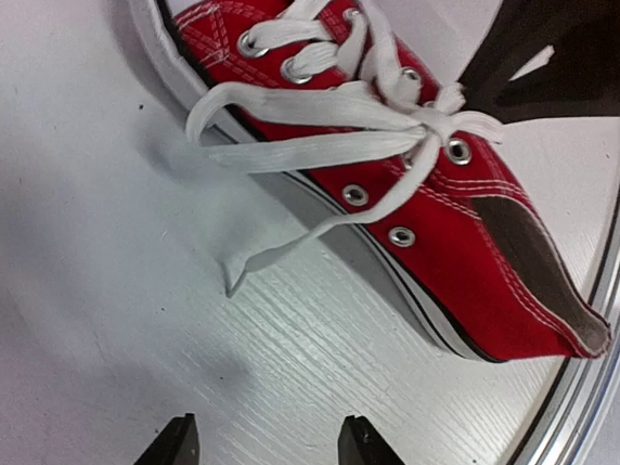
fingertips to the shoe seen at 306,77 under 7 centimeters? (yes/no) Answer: no
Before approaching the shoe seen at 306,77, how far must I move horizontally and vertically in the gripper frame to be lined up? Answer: 0.9 centimeters to the right; 8.8 centimeters up
